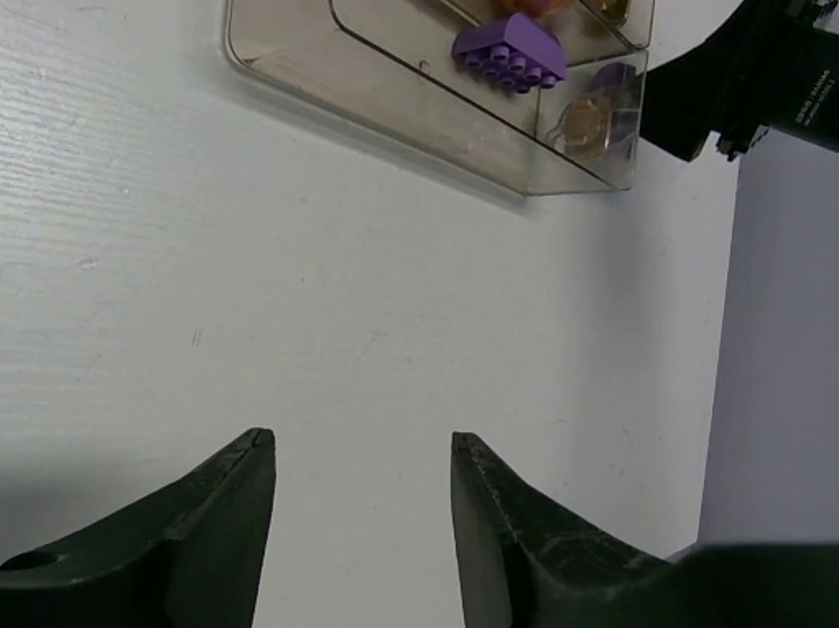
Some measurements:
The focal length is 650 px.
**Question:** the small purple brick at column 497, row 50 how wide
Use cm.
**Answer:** 3.7 cm

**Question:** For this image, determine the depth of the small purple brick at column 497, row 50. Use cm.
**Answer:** 32.9 cm

